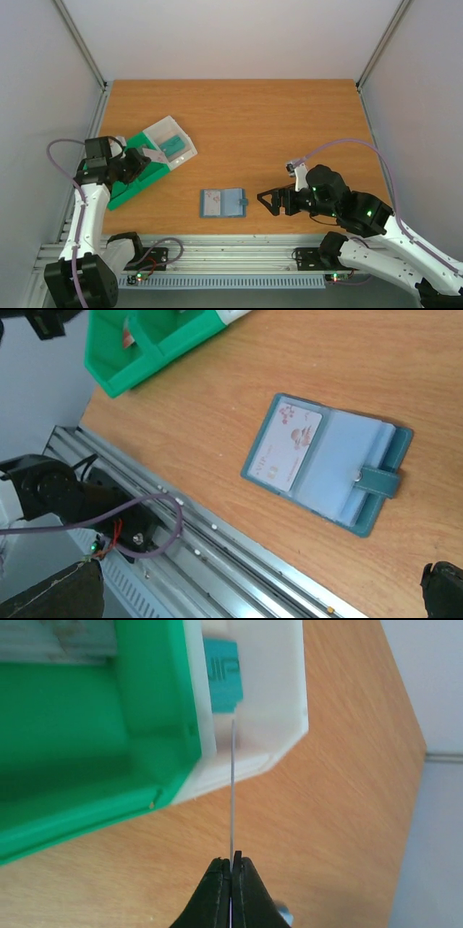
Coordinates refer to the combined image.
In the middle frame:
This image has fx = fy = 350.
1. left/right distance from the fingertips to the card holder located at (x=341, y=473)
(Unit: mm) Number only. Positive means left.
-70
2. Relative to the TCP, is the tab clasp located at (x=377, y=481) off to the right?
yep
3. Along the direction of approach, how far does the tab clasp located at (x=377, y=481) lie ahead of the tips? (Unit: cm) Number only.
18.1
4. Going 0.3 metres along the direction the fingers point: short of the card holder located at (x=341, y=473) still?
nope
